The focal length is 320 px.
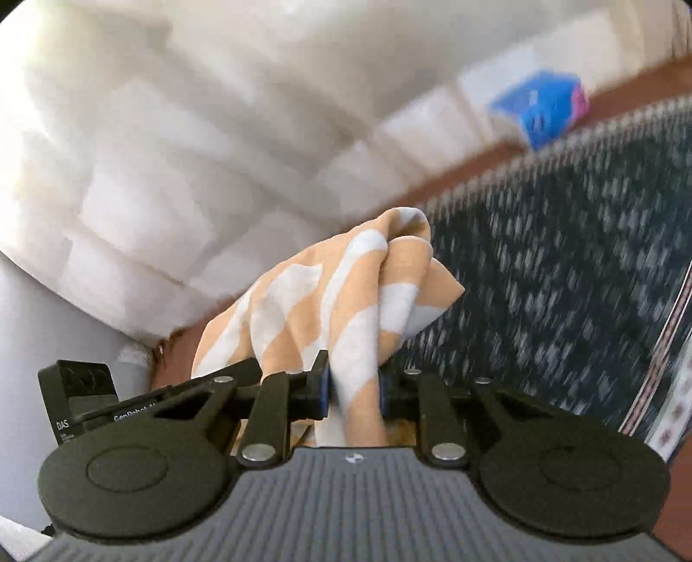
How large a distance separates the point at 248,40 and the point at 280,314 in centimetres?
40.4

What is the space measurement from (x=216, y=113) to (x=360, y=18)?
25.9 cm

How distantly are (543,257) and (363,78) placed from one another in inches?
12.97

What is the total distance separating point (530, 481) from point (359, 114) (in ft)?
1.58

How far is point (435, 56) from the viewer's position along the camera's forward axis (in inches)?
14.03

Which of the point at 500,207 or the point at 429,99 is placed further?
the point at 429,99

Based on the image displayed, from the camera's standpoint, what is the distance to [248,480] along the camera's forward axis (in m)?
0.05

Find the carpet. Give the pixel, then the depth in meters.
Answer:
[562, 259], 0.257 meters

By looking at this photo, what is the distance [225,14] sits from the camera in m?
0.30

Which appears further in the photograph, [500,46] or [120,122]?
[120,122]

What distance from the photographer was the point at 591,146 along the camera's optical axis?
287 millimetres

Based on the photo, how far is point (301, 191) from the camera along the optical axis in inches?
21.39

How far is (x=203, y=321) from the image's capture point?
86.2 centimetres

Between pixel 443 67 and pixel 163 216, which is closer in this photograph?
pixel 443 67

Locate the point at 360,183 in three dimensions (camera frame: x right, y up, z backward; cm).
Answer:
(1.4, 16.4, -52.9)

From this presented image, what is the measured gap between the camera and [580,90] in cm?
29.8

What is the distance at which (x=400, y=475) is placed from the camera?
0.166 feet

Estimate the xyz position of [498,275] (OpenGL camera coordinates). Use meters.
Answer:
(0.147, 0.006, -0.303)
